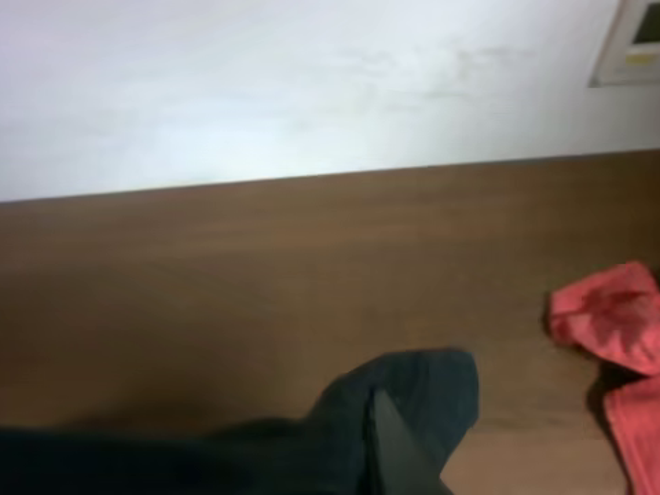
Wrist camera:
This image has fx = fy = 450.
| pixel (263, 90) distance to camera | 0.609 metres |
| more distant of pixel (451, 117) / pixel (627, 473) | Pixel (451, 117) |
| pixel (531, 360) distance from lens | 0.502 metres |
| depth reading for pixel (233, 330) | 0.569 metres |
